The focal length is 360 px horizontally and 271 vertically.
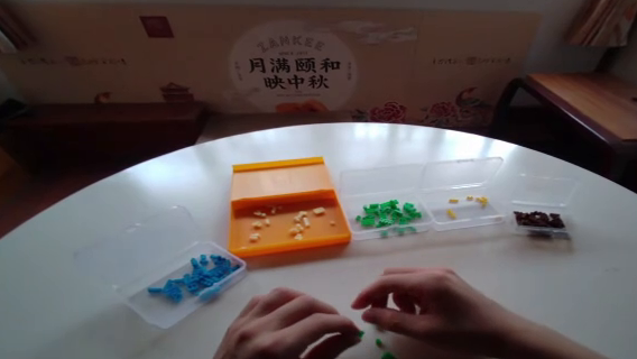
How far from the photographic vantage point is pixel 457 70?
1.76 m

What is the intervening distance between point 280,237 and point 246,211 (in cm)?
6.8

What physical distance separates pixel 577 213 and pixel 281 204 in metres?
0.36

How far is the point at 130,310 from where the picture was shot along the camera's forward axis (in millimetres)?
333

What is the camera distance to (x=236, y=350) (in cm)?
23.1

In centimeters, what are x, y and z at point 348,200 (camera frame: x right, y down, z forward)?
(3.9, 3.5, 45.3)

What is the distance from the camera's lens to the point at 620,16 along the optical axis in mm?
1495

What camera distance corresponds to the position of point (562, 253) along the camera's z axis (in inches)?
13.85

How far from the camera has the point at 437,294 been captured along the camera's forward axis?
0.24 metres

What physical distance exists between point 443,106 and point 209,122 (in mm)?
1239

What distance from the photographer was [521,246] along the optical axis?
0.37 meters

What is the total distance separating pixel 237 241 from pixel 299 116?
5.358ft

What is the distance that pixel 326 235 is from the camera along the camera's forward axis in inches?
15.63

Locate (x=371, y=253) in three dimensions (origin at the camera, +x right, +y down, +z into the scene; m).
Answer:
(0.058, 0.107, 0.380)

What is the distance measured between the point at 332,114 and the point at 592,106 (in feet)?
3.94

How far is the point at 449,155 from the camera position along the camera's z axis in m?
2.59

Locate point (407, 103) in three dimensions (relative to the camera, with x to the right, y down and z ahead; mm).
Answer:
(486, -544, 1923)
